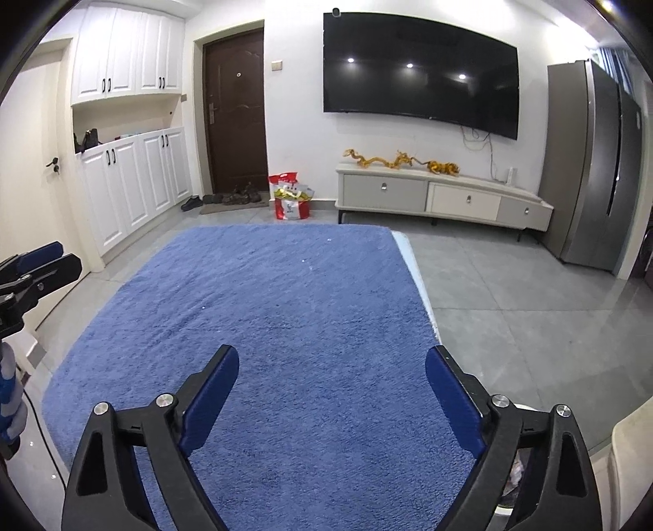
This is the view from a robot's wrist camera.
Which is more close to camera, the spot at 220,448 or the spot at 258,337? The spot at 220,448 is the nearer one.
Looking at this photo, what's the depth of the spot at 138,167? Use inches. Approximately 62.5 inches.
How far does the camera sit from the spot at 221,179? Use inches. About 103.0 inches.
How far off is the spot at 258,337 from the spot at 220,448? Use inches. I'd say 5.9 inches.
